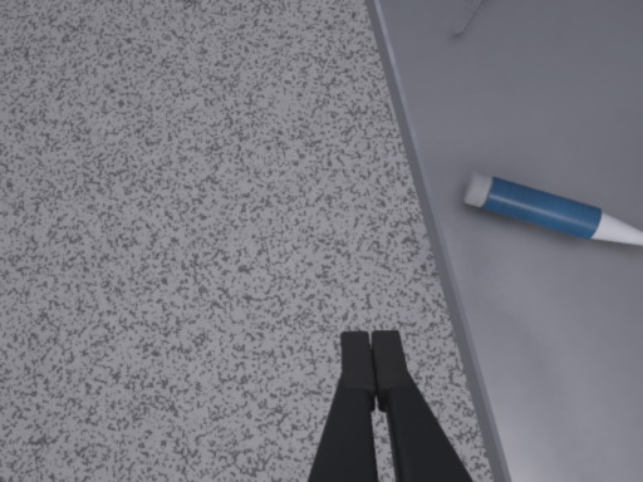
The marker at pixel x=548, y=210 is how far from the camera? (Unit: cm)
21.2
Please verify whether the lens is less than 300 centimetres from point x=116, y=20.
yep
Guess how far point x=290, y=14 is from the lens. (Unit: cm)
125.1
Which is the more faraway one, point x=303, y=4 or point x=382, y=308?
point x=303, y=4
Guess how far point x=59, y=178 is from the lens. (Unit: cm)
119.9
